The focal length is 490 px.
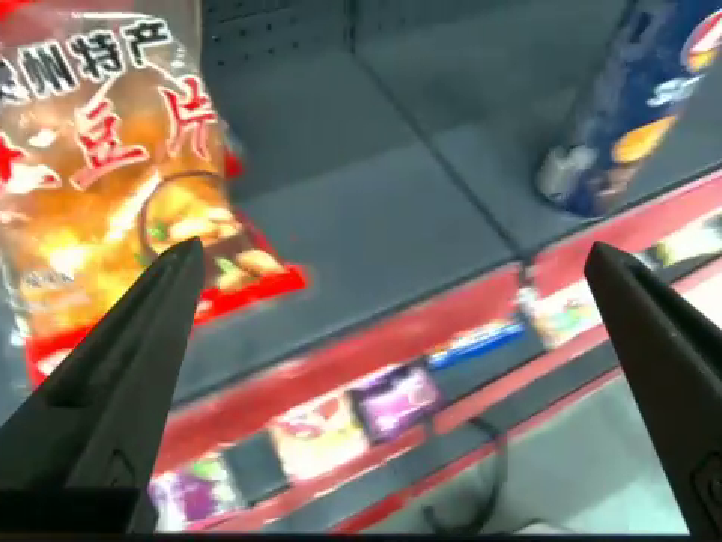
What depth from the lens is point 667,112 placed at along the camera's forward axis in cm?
31.5

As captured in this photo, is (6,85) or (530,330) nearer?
(6,85)

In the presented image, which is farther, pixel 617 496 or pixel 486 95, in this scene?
pixel 617 496

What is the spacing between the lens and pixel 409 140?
449 millimetres

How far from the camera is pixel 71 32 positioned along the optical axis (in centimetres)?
27.8

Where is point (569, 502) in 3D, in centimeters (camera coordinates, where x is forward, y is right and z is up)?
(116.8, 49.6, -55.1)

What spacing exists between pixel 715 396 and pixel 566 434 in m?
1.31

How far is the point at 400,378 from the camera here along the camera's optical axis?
743mm

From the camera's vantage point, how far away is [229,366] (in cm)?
31.8

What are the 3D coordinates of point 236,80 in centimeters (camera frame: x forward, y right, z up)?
(48.3, -12.0, 18.3)

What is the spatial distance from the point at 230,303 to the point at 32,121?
15.7 cm

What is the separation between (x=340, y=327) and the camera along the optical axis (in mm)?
339

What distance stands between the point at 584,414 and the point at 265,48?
3.881ft

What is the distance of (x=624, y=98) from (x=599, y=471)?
115.2cm

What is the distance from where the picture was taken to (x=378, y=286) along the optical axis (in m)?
0.36

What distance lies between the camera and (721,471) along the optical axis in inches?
3.07

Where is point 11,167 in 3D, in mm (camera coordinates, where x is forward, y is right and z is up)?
(288, -203, 59)

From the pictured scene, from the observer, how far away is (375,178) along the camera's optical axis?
1.379ft

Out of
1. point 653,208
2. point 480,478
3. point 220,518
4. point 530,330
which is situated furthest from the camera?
point 480,478

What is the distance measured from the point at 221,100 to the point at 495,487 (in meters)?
1.07

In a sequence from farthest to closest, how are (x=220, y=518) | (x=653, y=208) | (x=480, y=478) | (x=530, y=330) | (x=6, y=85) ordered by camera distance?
(x=480, y=478), (x=530, y=330), (x=220, y=518), (x=653, y=208), (x=6, y=85)

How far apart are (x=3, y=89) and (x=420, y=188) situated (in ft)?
0.94

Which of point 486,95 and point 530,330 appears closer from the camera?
point 486,95
